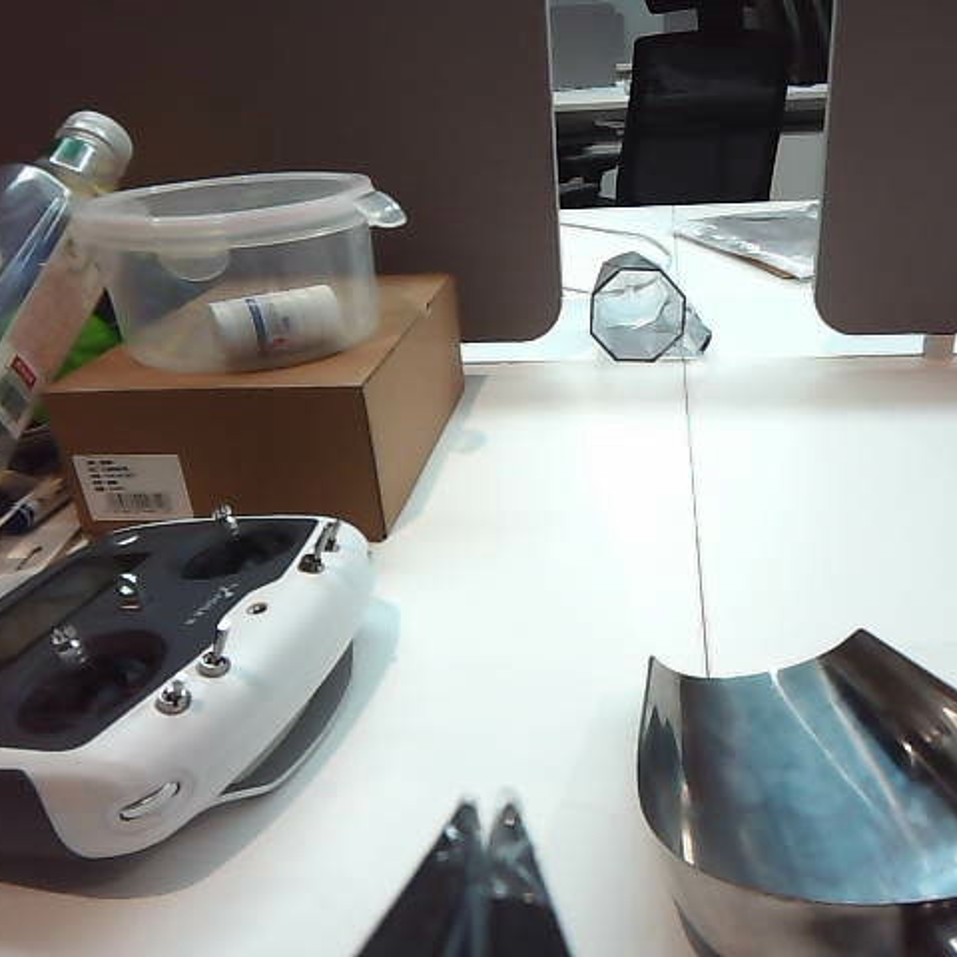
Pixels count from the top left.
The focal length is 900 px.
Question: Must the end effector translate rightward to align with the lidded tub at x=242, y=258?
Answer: no

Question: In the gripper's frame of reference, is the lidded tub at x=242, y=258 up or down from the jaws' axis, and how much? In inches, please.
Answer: down 1.7 in

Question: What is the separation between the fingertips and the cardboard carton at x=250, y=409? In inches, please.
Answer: 16.1 in

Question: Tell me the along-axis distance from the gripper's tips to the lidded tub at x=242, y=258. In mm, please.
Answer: 388 mm

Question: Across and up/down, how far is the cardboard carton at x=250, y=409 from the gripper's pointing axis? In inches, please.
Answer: left 6.4 in; down 4.5 in

